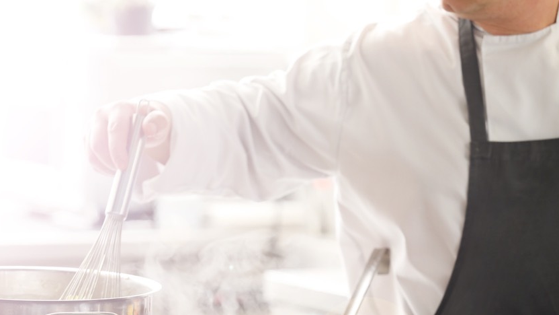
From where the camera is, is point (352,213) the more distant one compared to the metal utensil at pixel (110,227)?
Yep.
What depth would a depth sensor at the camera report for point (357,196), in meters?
2.22 m.
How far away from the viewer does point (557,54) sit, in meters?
2.02 m.
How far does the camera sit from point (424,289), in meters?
2.10 m.
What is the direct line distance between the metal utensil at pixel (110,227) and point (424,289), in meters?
0.56 m.
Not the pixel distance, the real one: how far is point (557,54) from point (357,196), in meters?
0.38 m.
